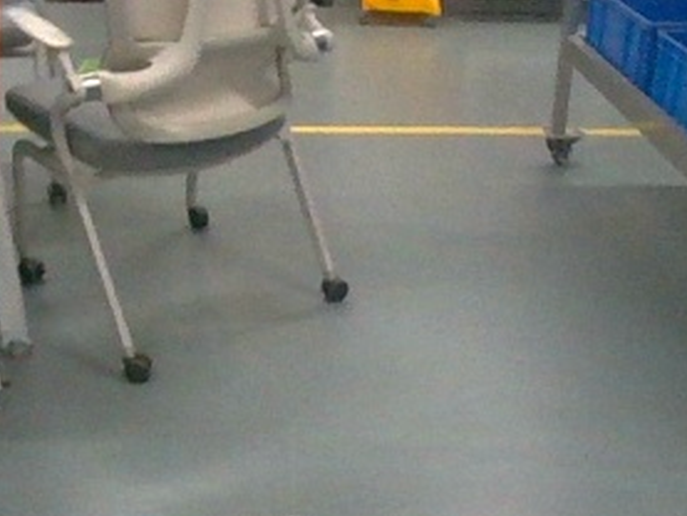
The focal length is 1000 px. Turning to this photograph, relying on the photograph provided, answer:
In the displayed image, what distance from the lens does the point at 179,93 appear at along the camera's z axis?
1.823 m

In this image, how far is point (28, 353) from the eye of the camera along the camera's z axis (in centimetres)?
202.0

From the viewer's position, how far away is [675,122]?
85.70 inches

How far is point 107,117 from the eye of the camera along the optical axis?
1.887 m

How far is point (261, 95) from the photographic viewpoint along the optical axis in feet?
6.484

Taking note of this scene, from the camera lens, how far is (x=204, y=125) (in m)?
1.864

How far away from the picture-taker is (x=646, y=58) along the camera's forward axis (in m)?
2.362

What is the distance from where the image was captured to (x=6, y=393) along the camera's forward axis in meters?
1.890

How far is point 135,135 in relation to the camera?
1814 mm
